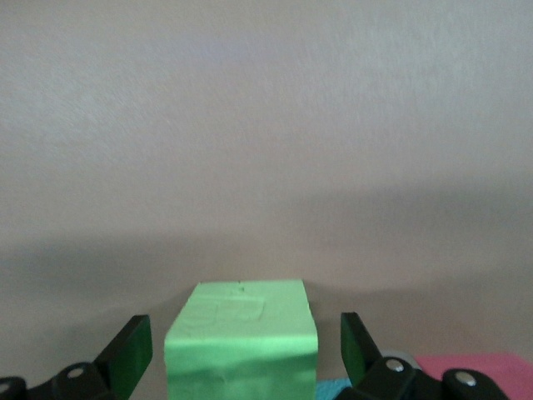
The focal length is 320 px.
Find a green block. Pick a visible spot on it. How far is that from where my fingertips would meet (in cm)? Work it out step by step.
Where the fingertips would meet: pixel (247, 318), depth ≈ 16.4 cm
Green block: pixel (241, 342), depth ≈ 12.1 cm
Ahead = object depth - fingertip depth = 12.1 - 16.4 = -4.3 cm
Right of the fingertips ≈ 0.1 cm
Down from the fingertips ≈ -0.7 cm
Straight-line distance = √(ahead² + right² + down²) = √((-4.3)² + 0.1² + (-0.7)²) = 4.4 cm
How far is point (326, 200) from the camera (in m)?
0.178
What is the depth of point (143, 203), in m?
0.179
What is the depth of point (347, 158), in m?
0.175
